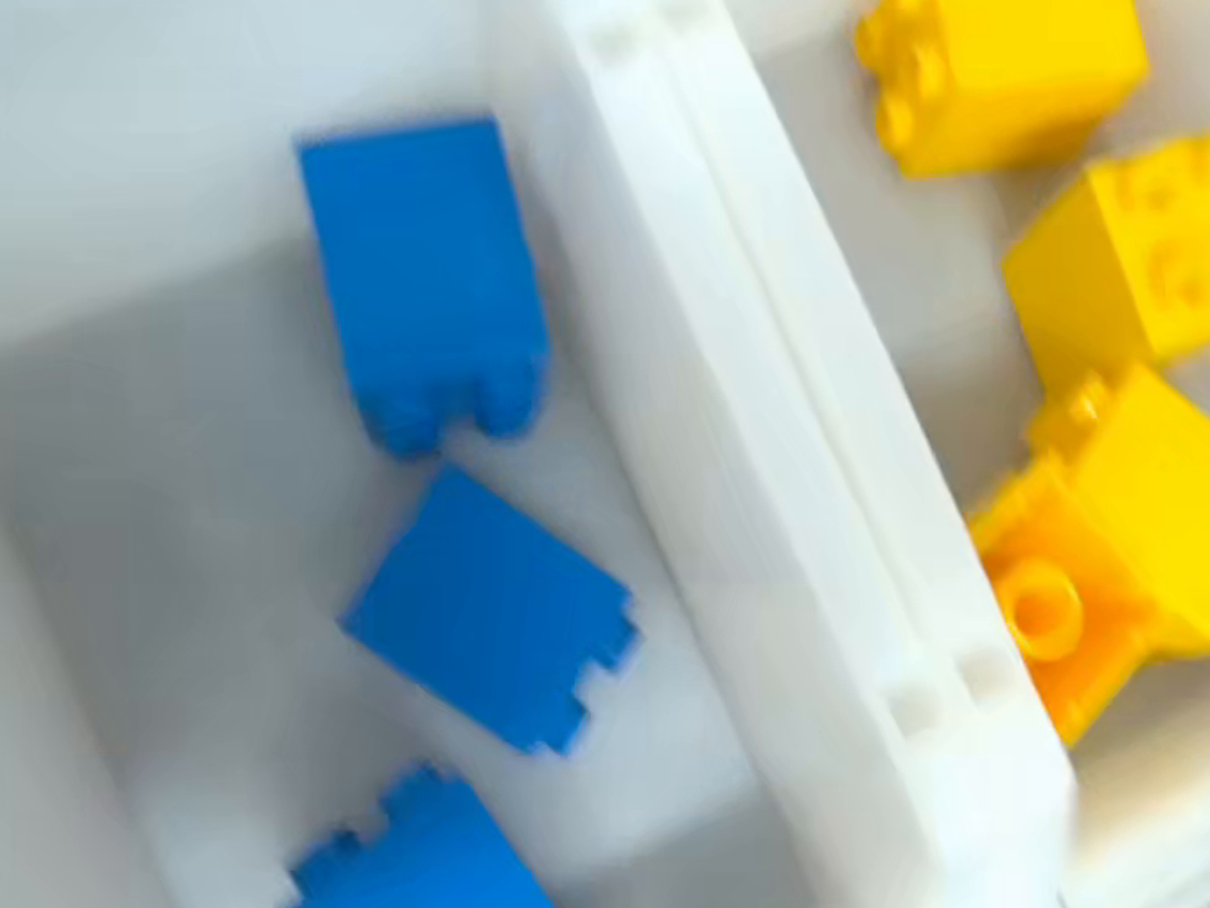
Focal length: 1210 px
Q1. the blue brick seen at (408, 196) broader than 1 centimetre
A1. Yes.

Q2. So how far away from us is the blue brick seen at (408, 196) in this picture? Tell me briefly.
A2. Along the camera's viewing axis, the blue brick seen at (408, 196) is 19.0 centimetres out.

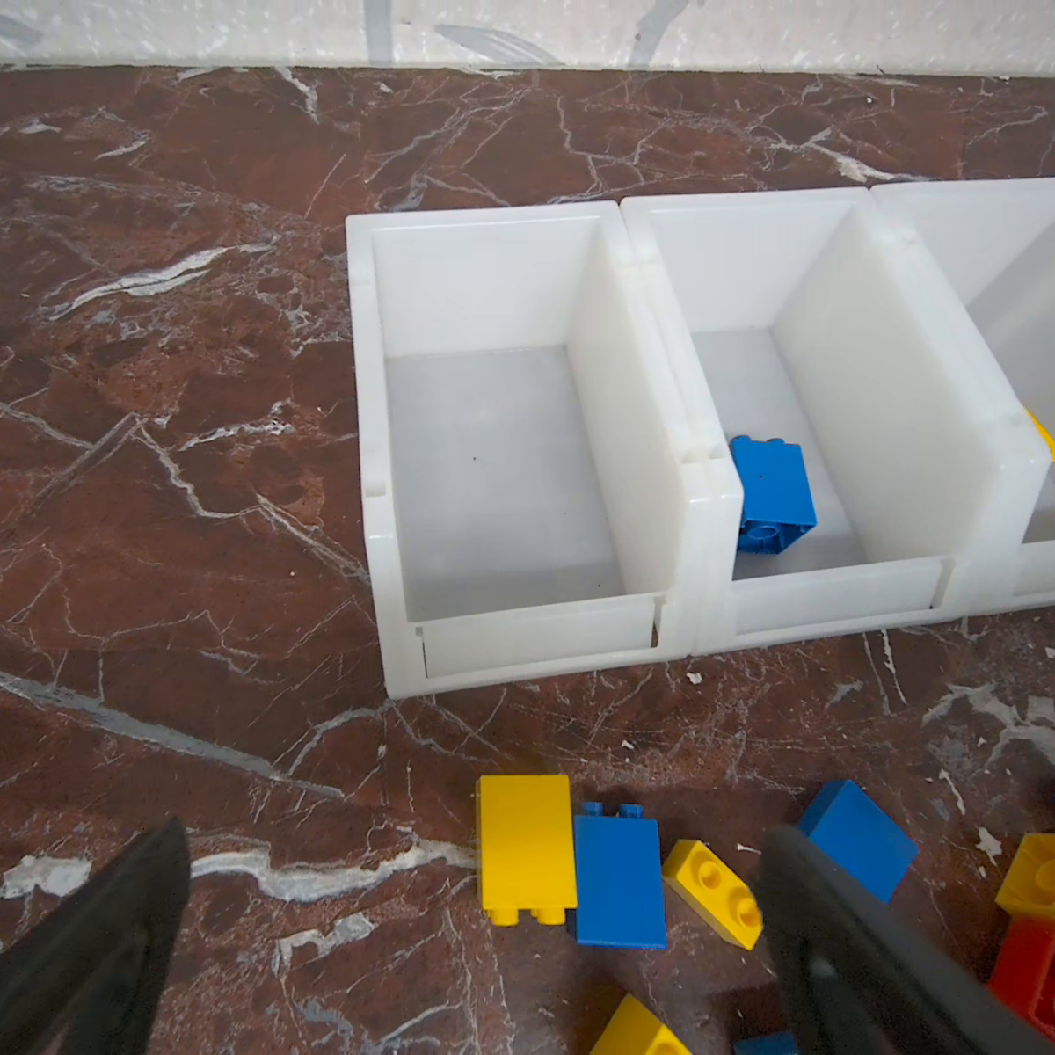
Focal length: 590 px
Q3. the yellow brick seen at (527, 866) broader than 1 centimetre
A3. Yes.

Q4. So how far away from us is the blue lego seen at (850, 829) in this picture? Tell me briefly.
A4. Along the camera's viewing axis, the blue lego seen at (850, 829) is 22.4 centimetres out.

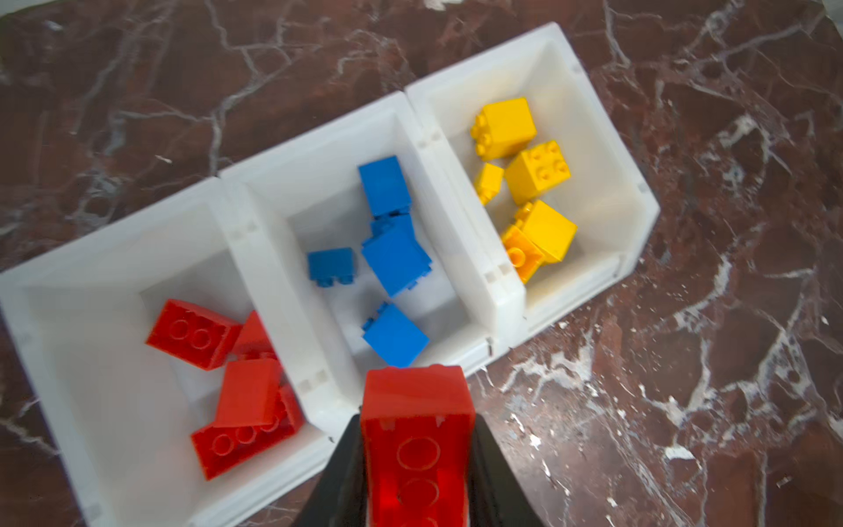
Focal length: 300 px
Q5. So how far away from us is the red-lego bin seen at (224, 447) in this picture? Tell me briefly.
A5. Along the camera's viewing axis, the red-lego bin seen at (224, 447) is 20.3 centimetres out.

